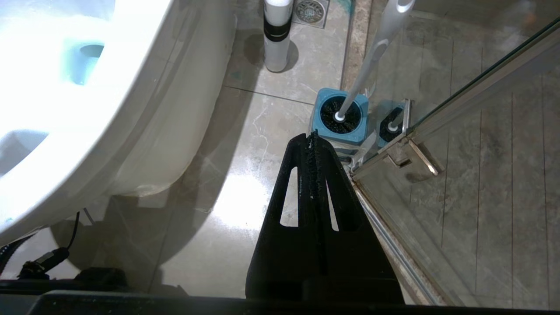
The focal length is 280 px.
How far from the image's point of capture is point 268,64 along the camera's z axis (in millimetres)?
686

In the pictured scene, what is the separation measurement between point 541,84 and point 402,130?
0.519 feet

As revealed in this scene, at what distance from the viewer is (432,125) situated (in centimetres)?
30.6

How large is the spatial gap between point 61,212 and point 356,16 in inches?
28.56

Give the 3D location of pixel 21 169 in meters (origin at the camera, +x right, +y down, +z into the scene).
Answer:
(-0.229, 0.011, 0.249)

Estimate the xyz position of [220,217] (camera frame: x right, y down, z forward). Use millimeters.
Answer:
(-132, 131, 621)

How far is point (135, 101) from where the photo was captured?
28.4cm

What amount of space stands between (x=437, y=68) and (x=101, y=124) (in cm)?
34.9

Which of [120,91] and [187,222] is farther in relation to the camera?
[187,222]

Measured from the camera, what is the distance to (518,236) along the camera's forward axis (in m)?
0.30

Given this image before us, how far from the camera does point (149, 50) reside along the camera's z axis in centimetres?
28.2

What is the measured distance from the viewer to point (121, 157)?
309 mm

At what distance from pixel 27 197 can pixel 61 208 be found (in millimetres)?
32

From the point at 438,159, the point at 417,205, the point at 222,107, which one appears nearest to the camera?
the point at 438,159

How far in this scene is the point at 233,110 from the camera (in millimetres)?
678

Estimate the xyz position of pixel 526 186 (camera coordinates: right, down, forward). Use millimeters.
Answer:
(228, 27, 261)

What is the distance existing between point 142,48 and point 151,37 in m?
0.01

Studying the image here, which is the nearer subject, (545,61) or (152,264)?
(545,61)

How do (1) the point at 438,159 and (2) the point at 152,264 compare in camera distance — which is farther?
(2) the point at 152,264

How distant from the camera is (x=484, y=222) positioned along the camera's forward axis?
0.33m

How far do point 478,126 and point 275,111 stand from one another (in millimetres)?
475

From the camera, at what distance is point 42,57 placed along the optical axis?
0.45m

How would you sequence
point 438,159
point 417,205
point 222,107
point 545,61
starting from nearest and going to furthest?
point 545,61 < point 438,159 < point 417,205 < point 222,107
